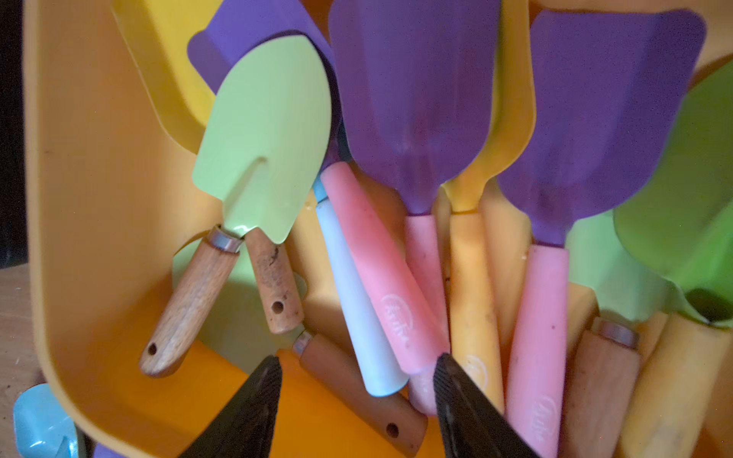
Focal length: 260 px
- If the handle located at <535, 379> were pushed straight away from the purple-bladed shovel located at <413, 50>, which way would it move from the camera's view, right or left?
1) left
2) right
- 2
- From the wrist camera's view, which side of the handle faces away from the gripper: left or right?
1) right
2) left
- 1
- If the purple shovel located at <614, 64> were packed so it is in the same image column as the purple-bladed shovel located at <413, 50>, would that mean pushing it right?
1) no
2) yes
- 1
